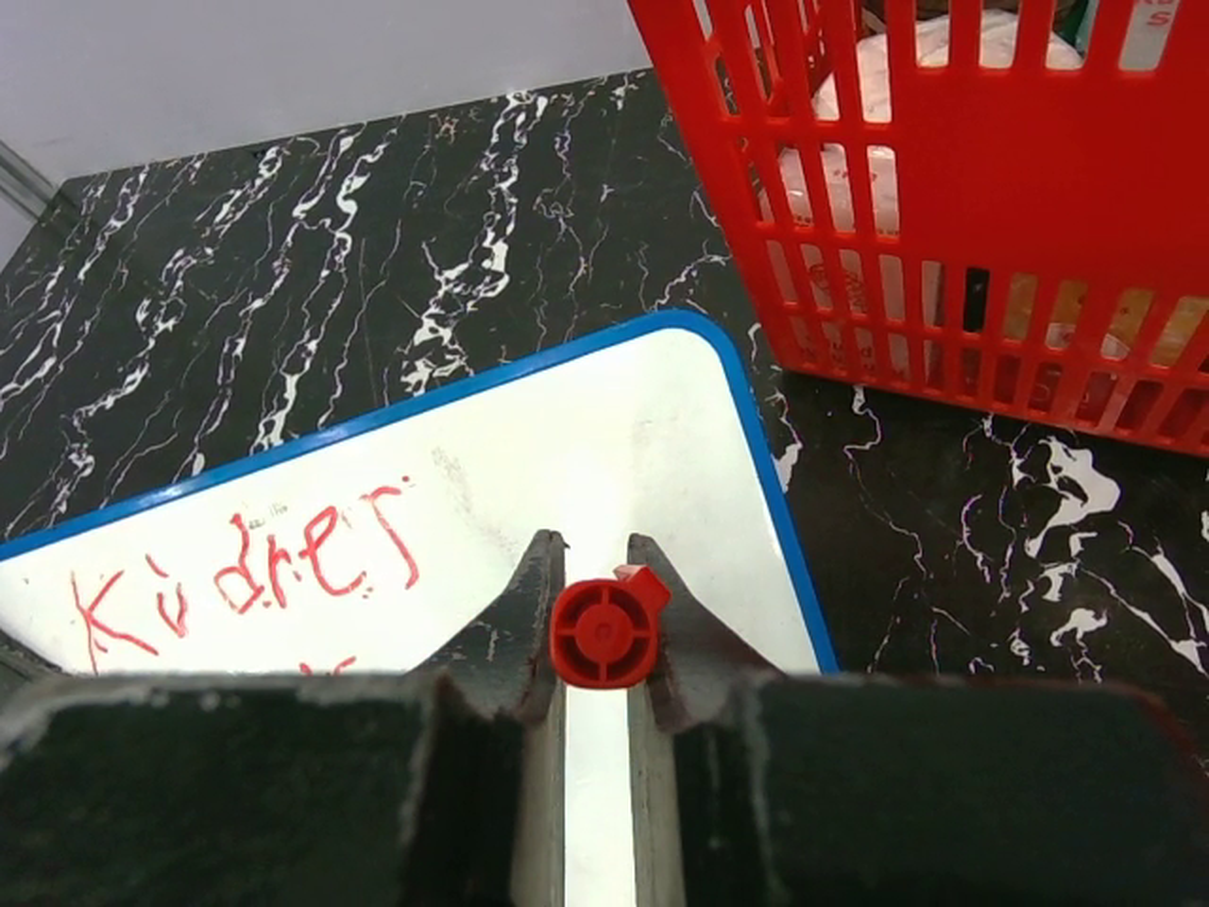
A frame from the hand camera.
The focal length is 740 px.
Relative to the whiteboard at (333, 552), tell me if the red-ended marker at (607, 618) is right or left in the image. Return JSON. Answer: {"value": "right"}
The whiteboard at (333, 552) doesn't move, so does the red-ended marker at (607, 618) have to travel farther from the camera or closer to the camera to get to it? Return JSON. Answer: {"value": "farther"}
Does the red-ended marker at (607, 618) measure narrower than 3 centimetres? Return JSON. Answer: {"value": true}
